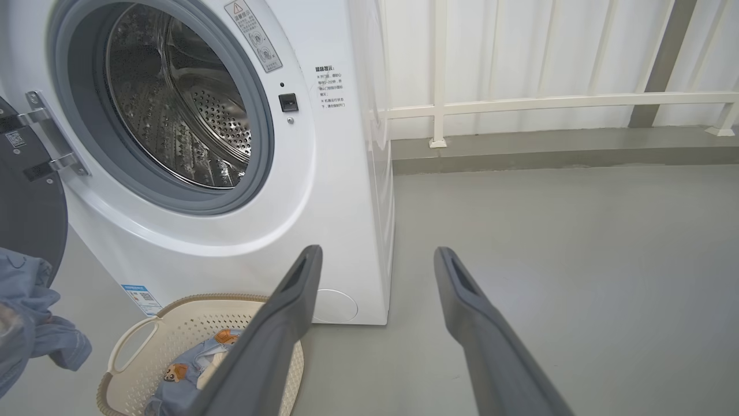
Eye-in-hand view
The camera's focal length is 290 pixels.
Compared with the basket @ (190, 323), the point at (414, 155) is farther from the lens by 0.585 m.
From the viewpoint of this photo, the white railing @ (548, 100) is 1.058 m away.
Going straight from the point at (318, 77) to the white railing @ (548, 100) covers 1.070 m.
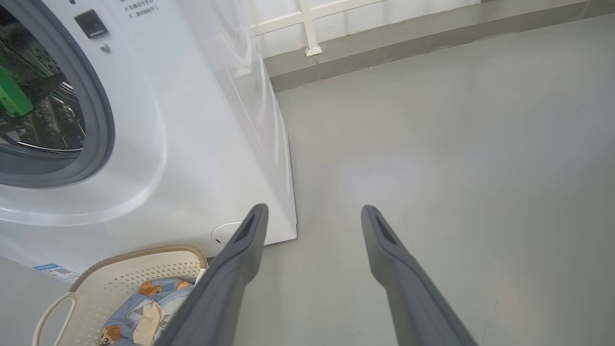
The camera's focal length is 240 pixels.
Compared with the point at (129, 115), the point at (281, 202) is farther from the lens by 0.139 m.
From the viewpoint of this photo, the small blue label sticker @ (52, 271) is 0.491 m away.
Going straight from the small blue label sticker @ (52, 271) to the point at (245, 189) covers 0.514 m.
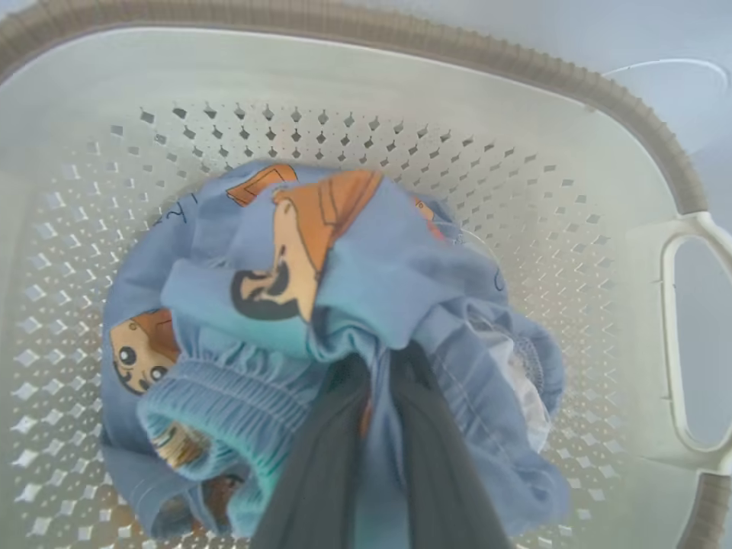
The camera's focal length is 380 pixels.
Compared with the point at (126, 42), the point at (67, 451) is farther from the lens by 0.046 m.
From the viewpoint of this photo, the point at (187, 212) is 0.183 m away.
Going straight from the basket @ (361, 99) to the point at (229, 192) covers 0.073 m.
